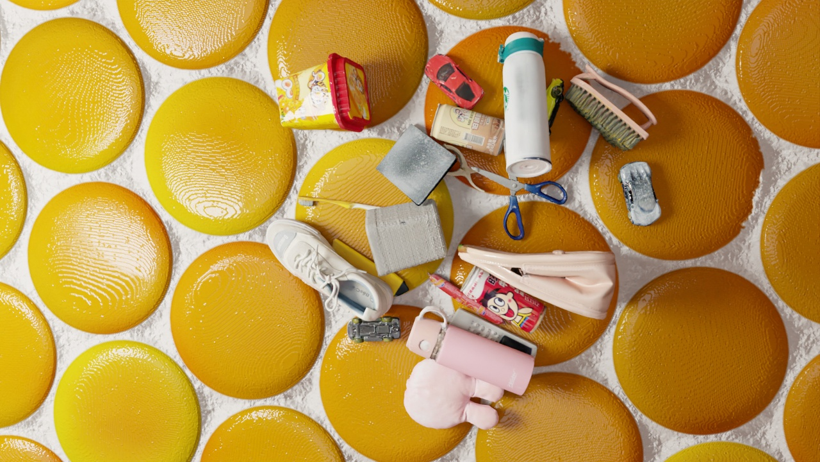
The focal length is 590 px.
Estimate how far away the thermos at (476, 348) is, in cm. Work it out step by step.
Edge pixels: (412, 325), (530, 378)
Real span across the view: about 20.6 cm
Apparent span = sqrt((530 - 412)^2 + (378 - 325)^2) = 129 px
Distance = focal length * real span / apparent span = 590 * 20.6 / 129 = 94.2 cm
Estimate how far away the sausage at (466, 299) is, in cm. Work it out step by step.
Edge pixels: (429, 275), (500, 324)
Real span across the view: about 14.4 cm
Apparent span = sqrt((500 - 429)^2 + (324 - 275)^2) = 86 px
Distance = focal length * real span / apparent span = 590 * 14.4 / 86 = 98.8 cm
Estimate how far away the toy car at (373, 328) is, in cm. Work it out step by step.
Edge pixels: (347, 330), (400, 328)
Real span across the view: about 9.0 cm
Apparent span = sqrt((400 - 347)^2 + (330 - 328)^2) = 53 px
Distance = focal length * real span / apparent span = 590 * 9.0 / 53 = 100.2 cm
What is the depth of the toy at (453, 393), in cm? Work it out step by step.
Edge pixels: (405, 384), (498, 422)
Real span across the view: about 16.4 cm
Apparent span = sqrt((498 - 405)^2 + (422 - 384)^2) = 100 px
Distance = focal length * real span / apparent span = 590 * 16.4 / 100 = 96.8 cm
